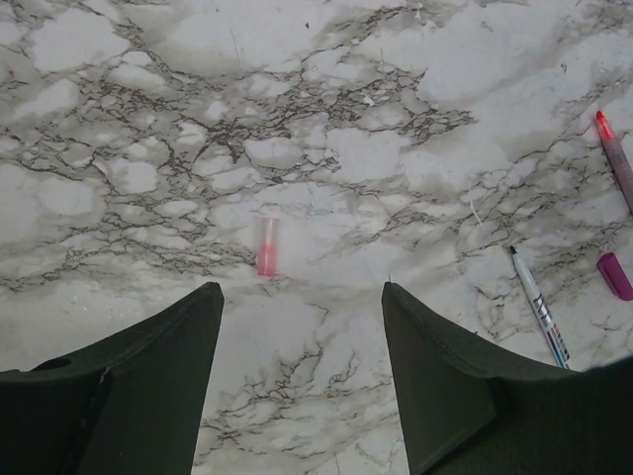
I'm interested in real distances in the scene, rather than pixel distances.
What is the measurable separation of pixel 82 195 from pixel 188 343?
0.188 metres

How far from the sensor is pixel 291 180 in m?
0.275

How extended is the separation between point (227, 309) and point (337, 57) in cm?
20.1

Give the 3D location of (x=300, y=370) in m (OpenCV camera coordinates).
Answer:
(-0.013, 0.088, 0.266)

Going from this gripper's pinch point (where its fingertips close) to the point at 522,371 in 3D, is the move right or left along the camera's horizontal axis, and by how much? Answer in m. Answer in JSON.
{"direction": "right", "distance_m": 0.042}

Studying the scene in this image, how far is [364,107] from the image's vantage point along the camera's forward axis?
29.2 centimetres

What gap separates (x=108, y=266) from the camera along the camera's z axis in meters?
0.246

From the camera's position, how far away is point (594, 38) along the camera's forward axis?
344 millimetres

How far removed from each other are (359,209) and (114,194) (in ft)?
0.545

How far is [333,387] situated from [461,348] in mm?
204

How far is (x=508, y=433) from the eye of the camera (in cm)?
5.5

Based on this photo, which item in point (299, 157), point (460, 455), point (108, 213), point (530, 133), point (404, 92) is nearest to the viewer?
point (460, 455)

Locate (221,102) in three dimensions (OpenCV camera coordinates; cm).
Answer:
(-6.9, -9.8, 27.0)

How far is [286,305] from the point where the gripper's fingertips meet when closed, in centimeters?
12.2

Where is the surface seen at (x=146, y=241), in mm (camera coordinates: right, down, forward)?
(-113, 0, 252)

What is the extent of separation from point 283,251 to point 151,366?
185mm

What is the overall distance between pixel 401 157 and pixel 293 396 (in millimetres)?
189

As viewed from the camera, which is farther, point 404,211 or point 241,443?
point 404,211

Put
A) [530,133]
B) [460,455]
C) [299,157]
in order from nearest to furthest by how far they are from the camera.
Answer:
[460,455], [299,157], [530,133]

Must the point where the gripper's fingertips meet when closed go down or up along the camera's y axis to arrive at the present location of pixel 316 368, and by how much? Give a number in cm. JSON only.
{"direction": "down", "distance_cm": 6.8}

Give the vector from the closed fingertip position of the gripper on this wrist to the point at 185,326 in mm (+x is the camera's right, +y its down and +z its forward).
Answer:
(-31, 4, -42)

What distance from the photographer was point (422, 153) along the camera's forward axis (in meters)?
0.299

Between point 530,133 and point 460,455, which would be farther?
point 530,133

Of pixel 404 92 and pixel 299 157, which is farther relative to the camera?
pixel 404 92

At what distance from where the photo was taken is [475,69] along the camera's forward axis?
315 millimetres

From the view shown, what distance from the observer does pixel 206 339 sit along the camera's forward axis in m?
0.128

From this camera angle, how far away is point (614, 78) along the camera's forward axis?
0.345 meters
